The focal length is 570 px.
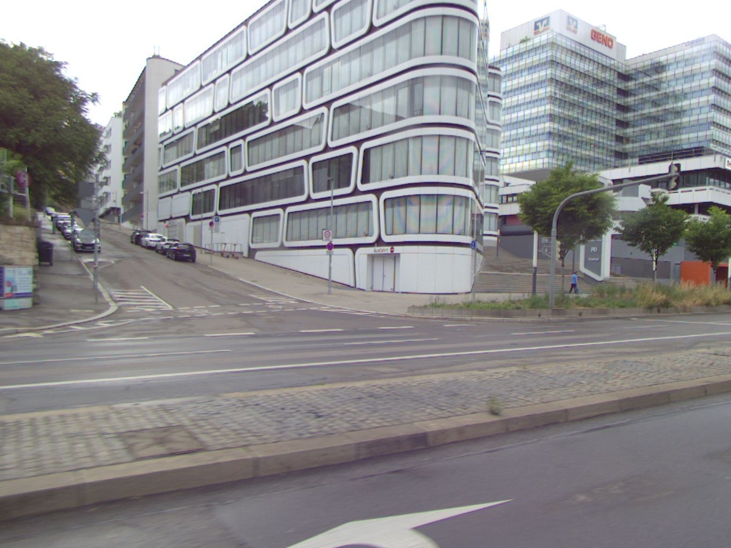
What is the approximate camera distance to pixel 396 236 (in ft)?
121

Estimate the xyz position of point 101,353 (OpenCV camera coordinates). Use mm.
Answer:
(-5152, 1492, 10958)

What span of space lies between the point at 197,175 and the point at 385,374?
60.3 metres

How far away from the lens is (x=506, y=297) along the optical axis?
85.7 ft

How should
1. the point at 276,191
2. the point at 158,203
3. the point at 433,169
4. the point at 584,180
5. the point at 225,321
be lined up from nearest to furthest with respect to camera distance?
the point at 225,321, the point at 584,180, the point at 433,169, the point at 276,191, the point at 158,203

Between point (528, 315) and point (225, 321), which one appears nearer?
point (225, 321)

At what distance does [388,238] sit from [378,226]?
1225mm

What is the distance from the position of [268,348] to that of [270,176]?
40.4 metres

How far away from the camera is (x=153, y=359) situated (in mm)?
10305

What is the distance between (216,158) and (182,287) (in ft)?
118

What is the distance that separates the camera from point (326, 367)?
9490mm

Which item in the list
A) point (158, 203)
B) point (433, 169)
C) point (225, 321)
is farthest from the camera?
point (158, 203)

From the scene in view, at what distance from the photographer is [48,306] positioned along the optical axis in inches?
735

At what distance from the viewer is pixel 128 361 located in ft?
32.8

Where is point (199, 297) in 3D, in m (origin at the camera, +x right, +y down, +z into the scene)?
(-7.08, 0.99, 24.10)

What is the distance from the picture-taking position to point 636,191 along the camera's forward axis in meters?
75.2

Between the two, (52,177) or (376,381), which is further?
(52,177)

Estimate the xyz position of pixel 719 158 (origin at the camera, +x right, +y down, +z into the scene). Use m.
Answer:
(47.32, -14.84, 77.28)

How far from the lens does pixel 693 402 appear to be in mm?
7301

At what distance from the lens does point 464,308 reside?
23723 millimetres

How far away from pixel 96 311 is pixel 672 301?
1123 inches

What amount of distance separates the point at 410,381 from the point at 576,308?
21018 millimetres

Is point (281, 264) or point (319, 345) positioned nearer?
point (319, 345)
